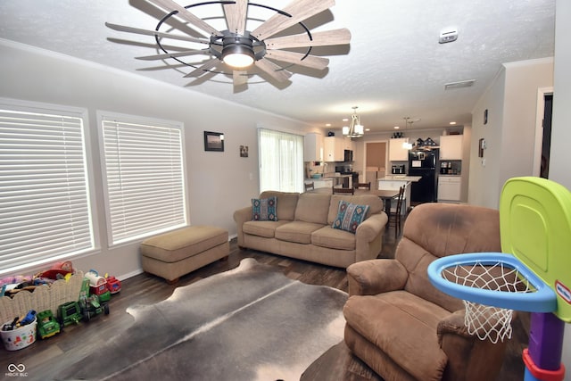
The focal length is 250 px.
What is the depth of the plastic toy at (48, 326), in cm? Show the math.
Opposite edges: (47, 309), (47, 338)
True size ≈ 24.4 cm
Apparent size = 338 − 309 = 29 px
Depth = focal length × true size / apparent size = 250 × 24.4 / 29 = 210.3 cm
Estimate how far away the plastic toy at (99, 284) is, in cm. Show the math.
Opposite edges: (93, 269), (102, 302)
True size ≈ 35.7 cm
Apparent size = √((102 − 93)² + (302 − 269)²) = 34 px
Depth = focal length × true size / apparent size = 250 × 35.7 / 34 = 262.5 cm
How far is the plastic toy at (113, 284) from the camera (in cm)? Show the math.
Opposite edges: (112, 275), (112, 294)
True size ≈ 21.0 cm
Apparent size = 294 − 275 = 19 px
Depth = focal length × true size / apparent size = 250 × 21.0 / 19 = 276.3 cm
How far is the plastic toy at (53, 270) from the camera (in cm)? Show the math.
Opposite edges: (36, 277), (72, 265)
True size ≈ 37.2 cm
Apparent size = √((72 − 36)² + (277 − 265)²) = 38 px
Depth = focal length × true size / apparent size = 250 × 37.2 / 38 = 244.7 cm
